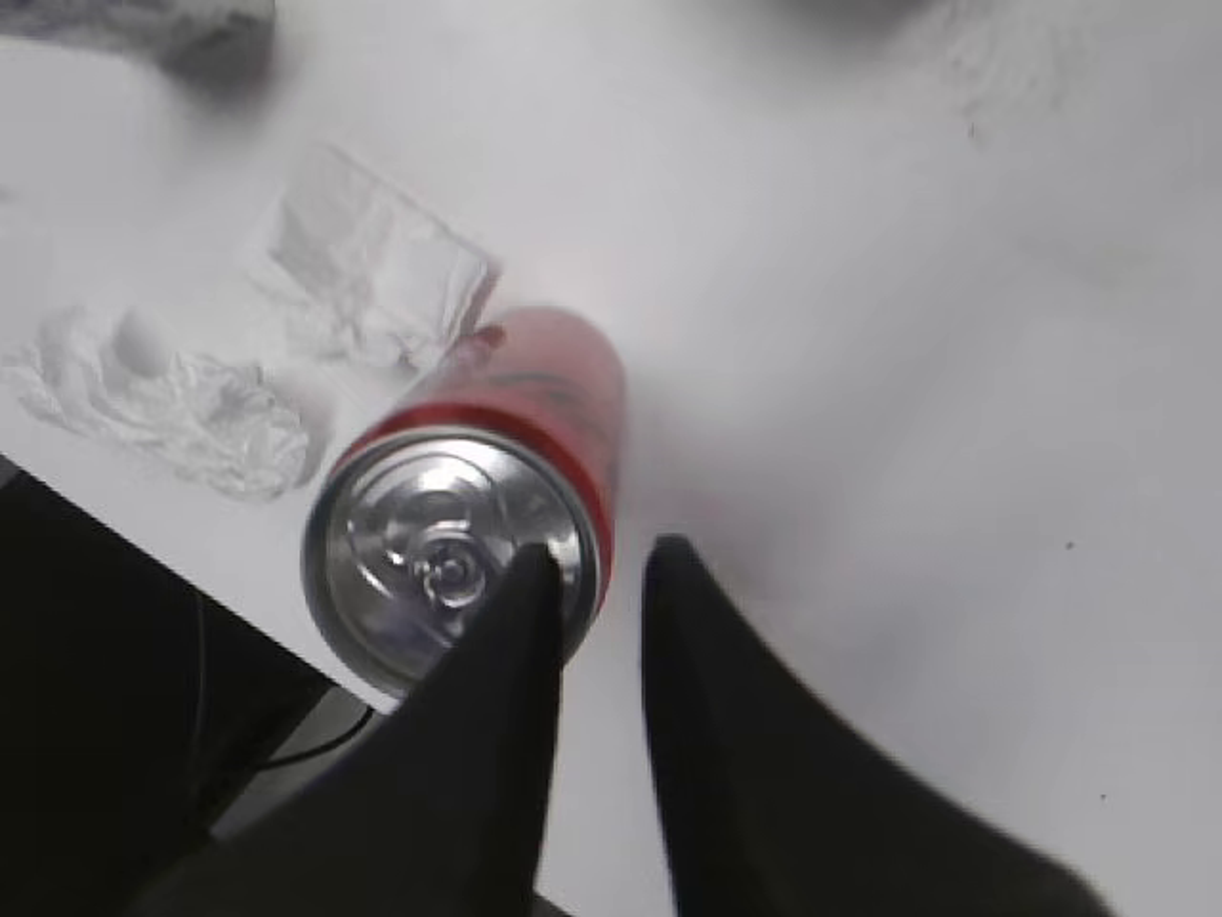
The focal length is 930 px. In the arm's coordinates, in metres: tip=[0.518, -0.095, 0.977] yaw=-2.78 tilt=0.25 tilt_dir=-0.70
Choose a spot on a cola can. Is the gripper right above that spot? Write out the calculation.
Cola can: pixel (493, 463)
Where the gripper would land: (665, 381)
Offset right in the image ≈ -0.023 m
Offset up in the image ≈ 0.009 m (as if seen from straight overhead; perspective puts the point's pixel below the landing spot)
Image right, in the arm's axes = (cos(yaw), sin(yaw)) = (cos(-2.78), sin(-2.78)) = (-0.935, -0.354)
Image up, in the arm's axes = (-sin(yaw), cos(yaw)) = (0.354, -0.935)
Move = offset right · image right + offset up · image up = -0.023 · (-0.935, -0.354) + 0.009 · (0.354, -0.935) = (0.025, 0.000) m
Goal = tip + move = (0.518, -0.095) + (0.025, 0.000) = (0.543, -0.095) m
Distance to move = √(0.025² + 0.000²) = 0.025 m
Lined up (within 0.02 m)? 0.025 ≥ 0.02, so no
